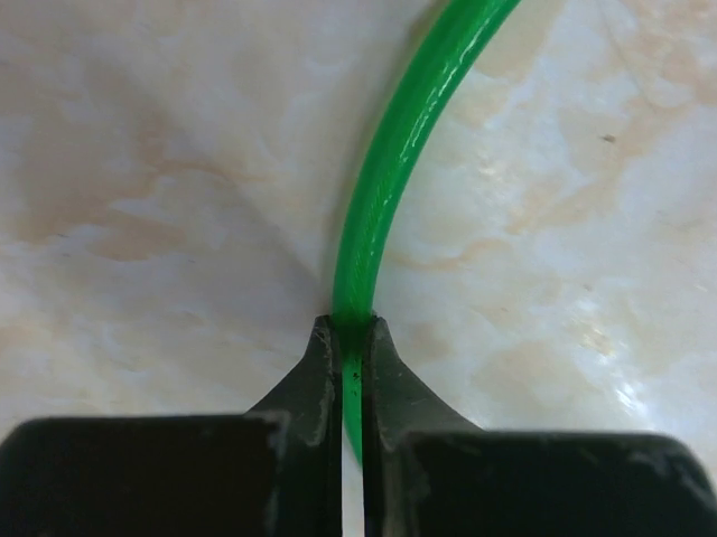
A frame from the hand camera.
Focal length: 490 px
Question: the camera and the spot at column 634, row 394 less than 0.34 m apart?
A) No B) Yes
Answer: B

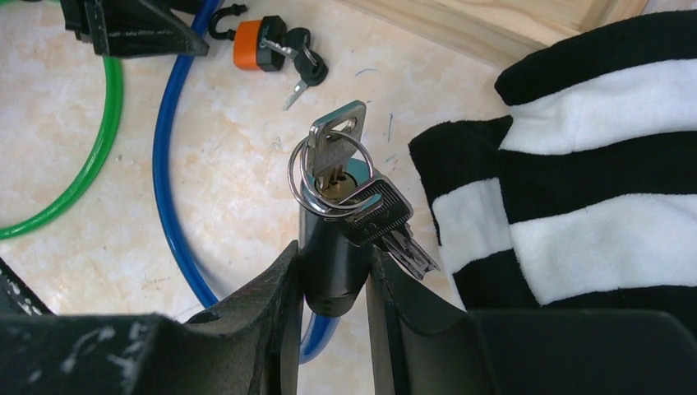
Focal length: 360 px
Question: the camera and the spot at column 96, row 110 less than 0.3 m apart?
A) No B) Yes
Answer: A

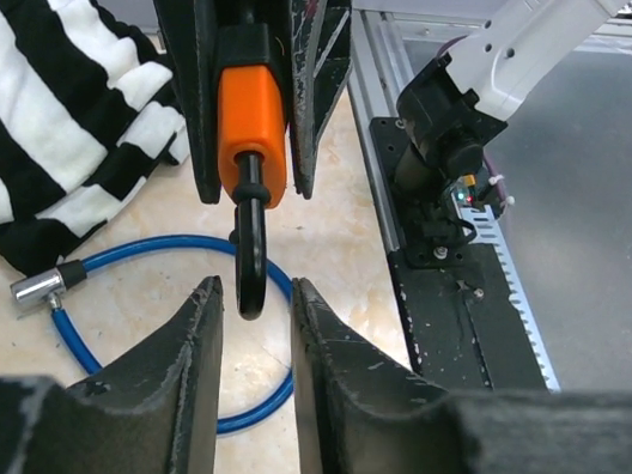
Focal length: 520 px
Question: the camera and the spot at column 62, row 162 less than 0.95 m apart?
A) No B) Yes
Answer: B

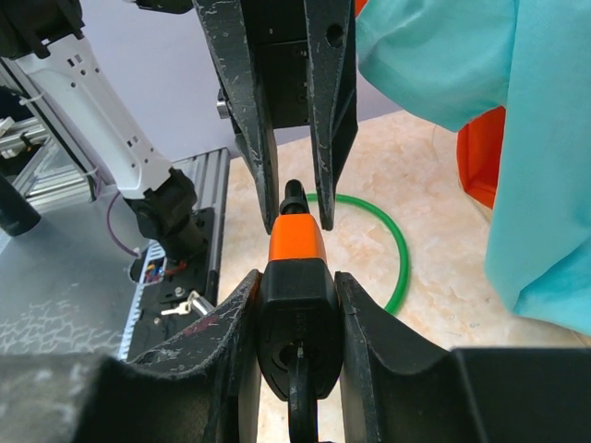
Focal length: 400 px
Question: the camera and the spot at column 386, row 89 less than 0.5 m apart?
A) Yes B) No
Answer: A

